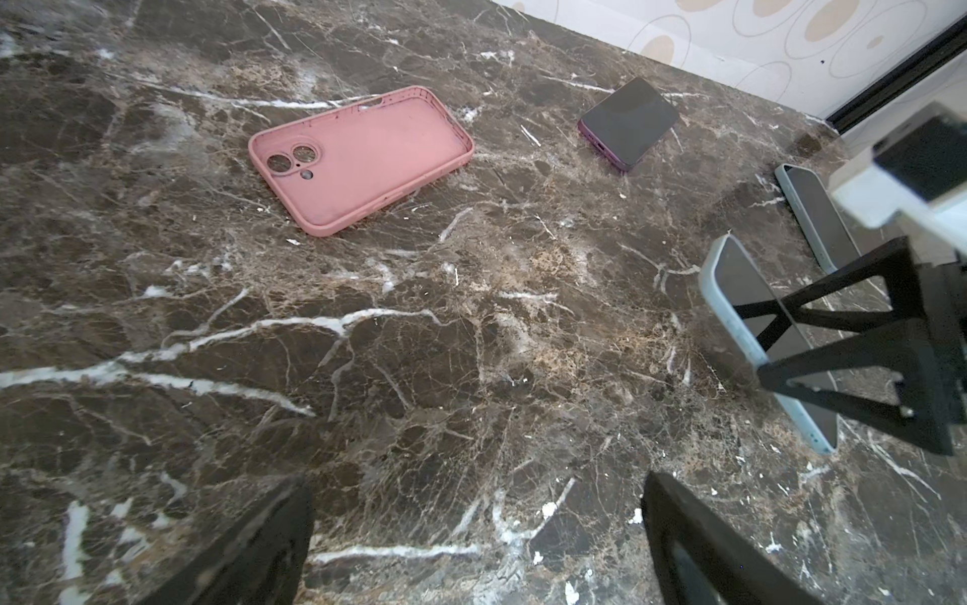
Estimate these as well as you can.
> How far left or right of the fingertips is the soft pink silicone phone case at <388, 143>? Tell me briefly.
6.5 centimetres to the left, approximately.
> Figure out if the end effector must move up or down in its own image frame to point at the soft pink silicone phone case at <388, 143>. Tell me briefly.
Head up to aim at the soft pink silicone phone case at <388, 143>.
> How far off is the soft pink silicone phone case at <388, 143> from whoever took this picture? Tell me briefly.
Around 25.7 centimetres.
